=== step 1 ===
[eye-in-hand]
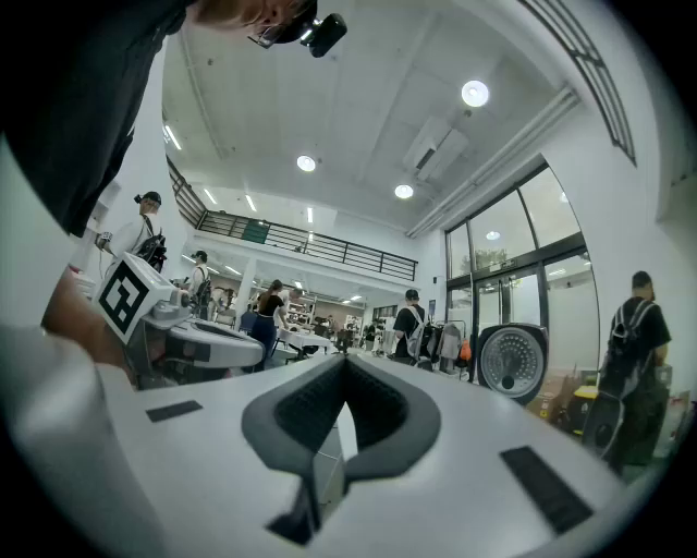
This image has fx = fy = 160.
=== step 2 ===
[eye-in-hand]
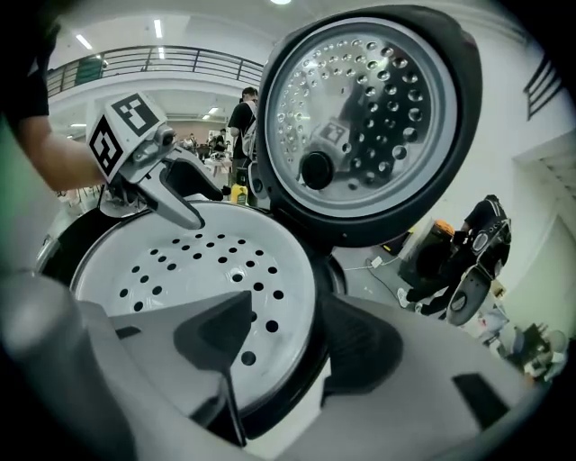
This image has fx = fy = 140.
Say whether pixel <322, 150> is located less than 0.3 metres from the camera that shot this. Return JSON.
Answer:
{"estimate": true}
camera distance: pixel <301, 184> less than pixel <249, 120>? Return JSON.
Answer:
{"estimate": true}
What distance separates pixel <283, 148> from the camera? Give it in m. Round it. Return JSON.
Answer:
{"estimate_m": 0.2}
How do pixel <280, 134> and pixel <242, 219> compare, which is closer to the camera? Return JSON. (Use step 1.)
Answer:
{"estimate": "pixel <280, 134>"}
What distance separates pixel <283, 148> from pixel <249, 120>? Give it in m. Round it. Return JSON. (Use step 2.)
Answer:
{"estimate_m": 1.3}
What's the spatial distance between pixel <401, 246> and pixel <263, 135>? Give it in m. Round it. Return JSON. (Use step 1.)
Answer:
{"estimate_m": 6.0}
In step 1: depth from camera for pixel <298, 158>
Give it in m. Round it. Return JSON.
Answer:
{"estimate_m": 3.7}
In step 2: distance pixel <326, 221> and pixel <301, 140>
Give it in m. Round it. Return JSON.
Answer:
{"estimate_m": 0.1}
